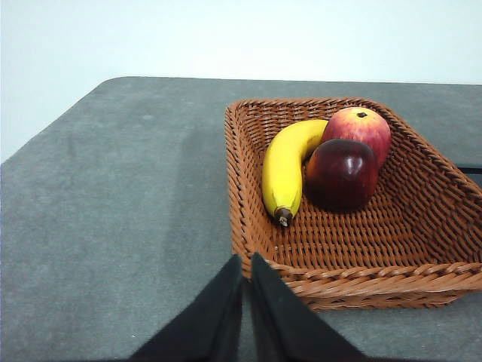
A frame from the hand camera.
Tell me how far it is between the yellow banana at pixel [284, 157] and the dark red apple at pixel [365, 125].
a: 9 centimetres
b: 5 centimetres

a

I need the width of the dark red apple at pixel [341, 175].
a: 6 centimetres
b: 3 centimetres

a

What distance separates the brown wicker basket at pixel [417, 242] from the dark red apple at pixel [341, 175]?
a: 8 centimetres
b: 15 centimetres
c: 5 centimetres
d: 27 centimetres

a

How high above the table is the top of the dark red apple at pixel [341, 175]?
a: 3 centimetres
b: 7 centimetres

b

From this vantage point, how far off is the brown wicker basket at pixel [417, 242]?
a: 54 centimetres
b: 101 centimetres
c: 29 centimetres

c

